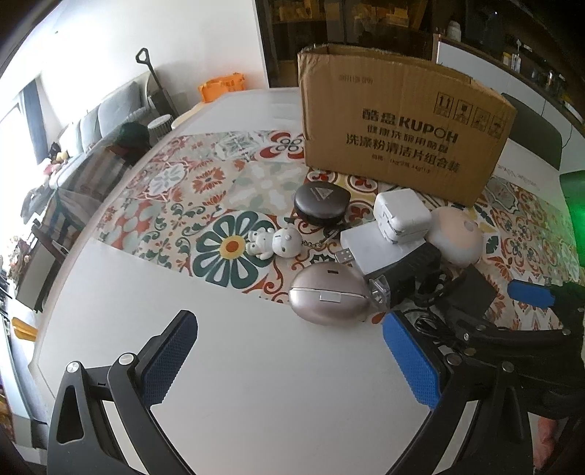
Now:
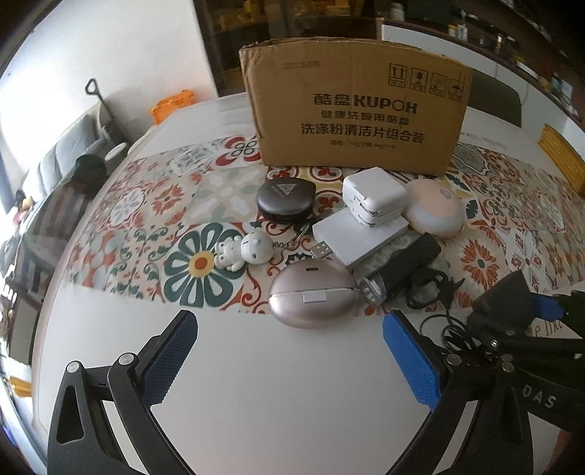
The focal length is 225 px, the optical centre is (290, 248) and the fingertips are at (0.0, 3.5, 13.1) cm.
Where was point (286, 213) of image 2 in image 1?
[319, 216]
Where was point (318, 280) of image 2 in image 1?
[336, 283]
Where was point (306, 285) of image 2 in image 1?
[325, 285]
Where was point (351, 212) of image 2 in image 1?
[378, 226]
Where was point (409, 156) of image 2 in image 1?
[443, 182]
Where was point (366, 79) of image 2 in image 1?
[414, 103]
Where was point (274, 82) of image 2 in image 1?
[327, 91]
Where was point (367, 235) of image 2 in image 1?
[388, 251]
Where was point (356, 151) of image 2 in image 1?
[394, 169]
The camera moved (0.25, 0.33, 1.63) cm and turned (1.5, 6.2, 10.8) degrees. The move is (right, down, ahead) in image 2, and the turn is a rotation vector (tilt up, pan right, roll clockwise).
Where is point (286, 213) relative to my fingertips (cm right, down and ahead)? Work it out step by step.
Same point in image 1: (319, 216)
Lens distortion: small
Without the rotation = (319, 216) rotated by (-1.5, -6.2, -10.8) degrees = (289, 220)
Shift in y = 220 − 213 = 7 px, too small to triangulate
Estimated depth ≈ 19.4 cm
Right of the camera = (x − centre x) × depth / focal length = (286 − 290) × 19.4 / 225 = -0.3 cm
Down from the camera = (y − centre y) × depth / focal length = (213 − 248) × 19.4 / 225 = -3.0 cm
Offset = (right, down, depth) − fingertips = (-0.3, -3.0, 19.4) − (0.0, 3.5, 13.1) = (-0.3, -6.5, 6.3) cm
Between the fingers? no
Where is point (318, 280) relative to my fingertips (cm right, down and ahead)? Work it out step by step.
Same point in image 1: (336, 283)
Lens distortion: small
Without the rotation = (336, 283) rotated by (-1.5, -6.2, -10.8) degrees = (318, 281)
Shift in y = 281 − 280 = 1 px, too small to triangulate
Estimated depth ≈ 14.7 cm
Right of the camera = (x − centre x) × depth / focal length = (318 − 290) × 14.7 / 225 = 1.8 cm
Down from the camera = (y − centre y) × depth / focal length = (280 − 248) × 14.7 / 225 = 2.1 cm
Offset = (right, down, depth) − fingertips = (1.8, 2.1, 14.7) − (0.0, 3.5, 13.1) = (1.8, -1.4, 1.6) cm
Between the fingers? no
